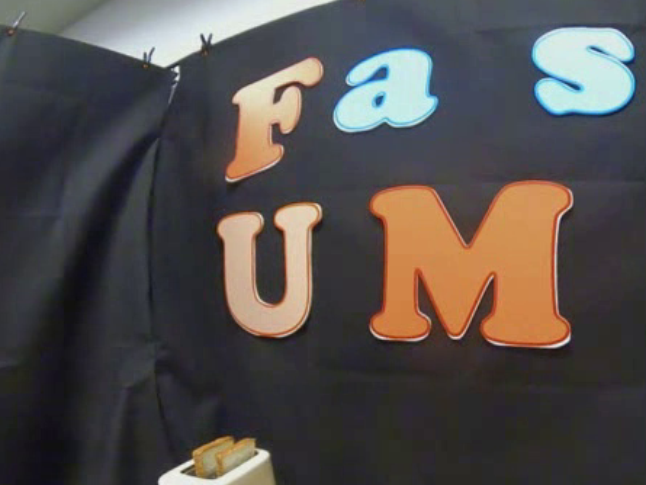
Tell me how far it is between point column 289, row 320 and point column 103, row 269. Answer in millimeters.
roughly 506 mm
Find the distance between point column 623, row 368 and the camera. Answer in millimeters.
The depth is 570 mm.
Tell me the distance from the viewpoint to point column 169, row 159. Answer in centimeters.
About 118.6 cm from the camera.
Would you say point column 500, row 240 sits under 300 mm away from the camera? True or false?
False.
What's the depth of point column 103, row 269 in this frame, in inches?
Depth: 42.0 in.
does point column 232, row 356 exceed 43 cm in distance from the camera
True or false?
True.
